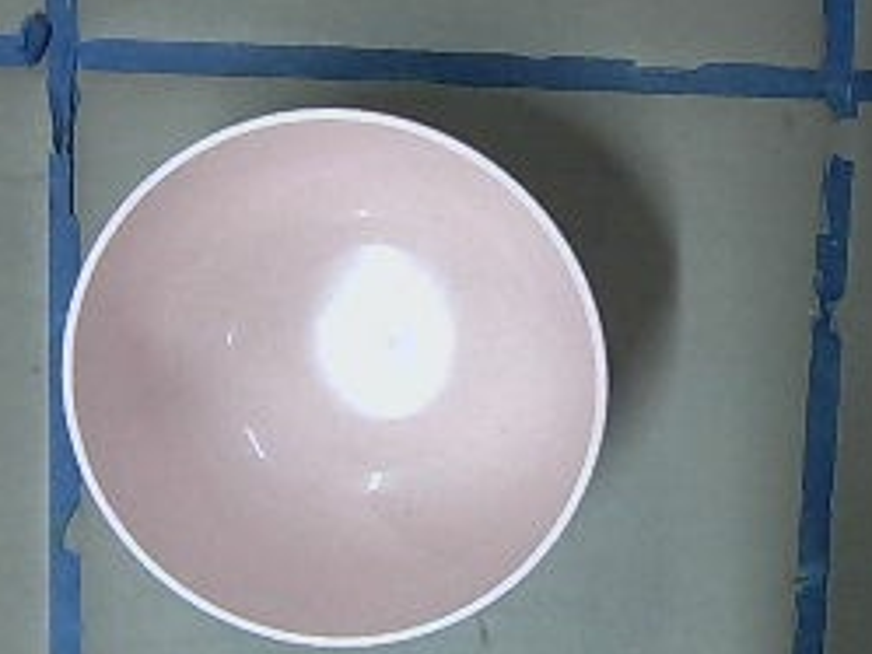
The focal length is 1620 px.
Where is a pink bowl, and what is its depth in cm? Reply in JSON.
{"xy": [341, 379], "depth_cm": 51.0}
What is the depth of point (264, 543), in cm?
48.9
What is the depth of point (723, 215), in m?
0.504
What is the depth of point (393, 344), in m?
0.508
